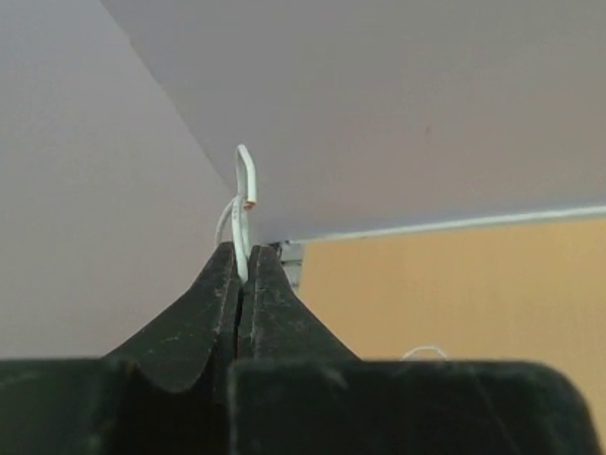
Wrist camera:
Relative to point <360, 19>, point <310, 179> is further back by 0.162 m.
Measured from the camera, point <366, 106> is 0.485 m away.
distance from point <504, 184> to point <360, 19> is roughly 0.224 m
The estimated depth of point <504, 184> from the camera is 0.545 m.
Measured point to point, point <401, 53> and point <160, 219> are 0.237 m apart.
